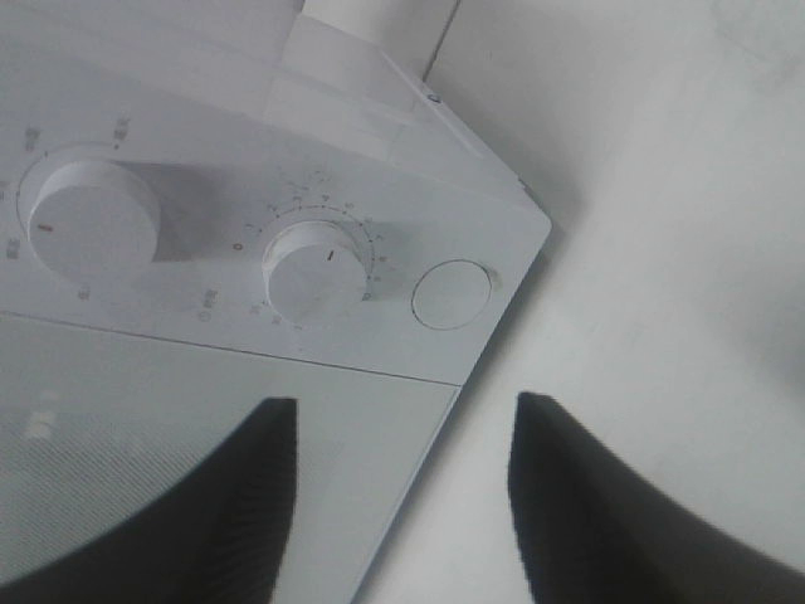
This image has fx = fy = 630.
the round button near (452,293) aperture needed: 3.5 centimeters.
